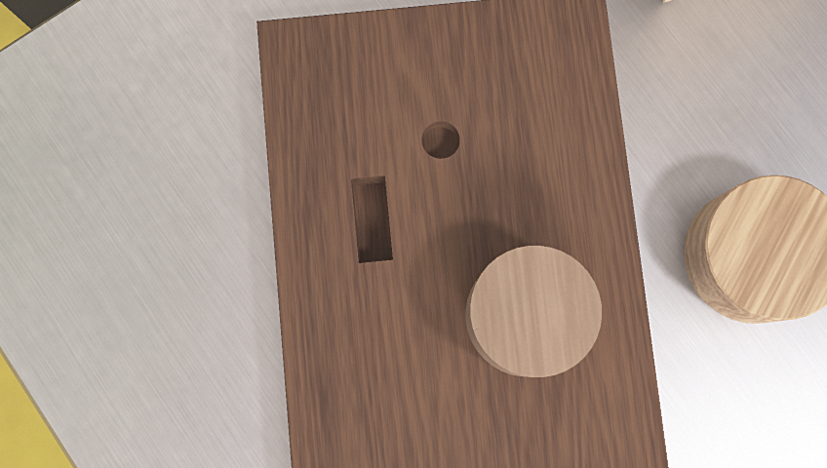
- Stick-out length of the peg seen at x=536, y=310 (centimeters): 2.6 centimetres
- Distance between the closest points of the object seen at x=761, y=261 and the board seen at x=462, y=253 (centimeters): 1.9 centimetres
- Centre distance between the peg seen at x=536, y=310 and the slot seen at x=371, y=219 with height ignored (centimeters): 6.3 centimetres
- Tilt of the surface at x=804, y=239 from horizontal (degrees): 0 deg
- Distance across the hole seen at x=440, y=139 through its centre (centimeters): 1.4 centimetres
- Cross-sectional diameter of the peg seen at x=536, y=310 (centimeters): 4.2 centimetres
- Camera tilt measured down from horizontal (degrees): 82 deg
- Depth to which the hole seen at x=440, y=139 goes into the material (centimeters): 0.8 centimetres
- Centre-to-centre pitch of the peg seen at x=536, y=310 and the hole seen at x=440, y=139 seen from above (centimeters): 6.8 centimetres
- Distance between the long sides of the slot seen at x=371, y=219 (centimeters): 1.2 centimetres
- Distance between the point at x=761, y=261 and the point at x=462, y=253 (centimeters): 9.9 centimetres
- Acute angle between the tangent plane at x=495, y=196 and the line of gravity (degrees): 90 deg
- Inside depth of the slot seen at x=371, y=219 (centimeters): 1.2 centimetres
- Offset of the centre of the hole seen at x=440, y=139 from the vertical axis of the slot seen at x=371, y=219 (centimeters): 3.7 centimetres
